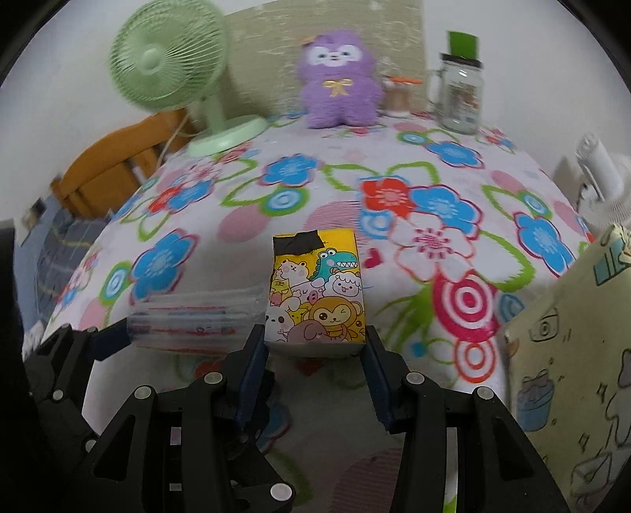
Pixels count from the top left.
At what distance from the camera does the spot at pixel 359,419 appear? around 10 cm
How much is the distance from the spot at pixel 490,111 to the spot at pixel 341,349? around 60 cm
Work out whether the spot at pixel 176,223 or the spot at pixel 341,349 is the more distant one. the spot at pixel 176,223
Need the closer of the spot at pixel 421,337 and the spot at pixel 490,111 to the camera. the spot at pixel 421,337
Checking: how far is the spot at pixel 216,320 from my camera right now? around 13 cm
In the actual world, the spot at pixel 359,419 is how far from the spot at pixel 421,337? around 6 cm
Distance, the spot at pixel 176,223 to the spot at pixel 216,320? around 17 cm
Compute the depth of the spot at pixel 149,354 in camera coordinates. around 14 cm
